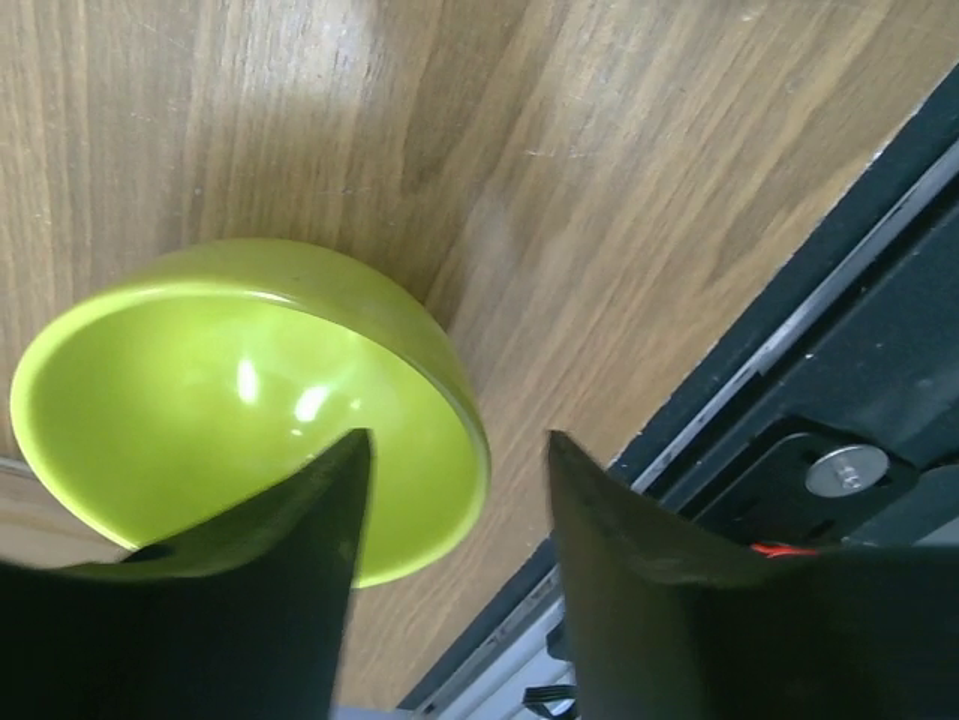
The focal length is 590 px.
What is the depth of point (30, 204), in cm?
16.0
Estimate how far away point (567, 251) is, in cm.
17.2
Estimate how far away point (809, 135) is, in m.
0.151
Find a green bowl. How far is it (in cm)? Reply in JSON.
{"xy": [227, 389], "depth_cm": 19.5}
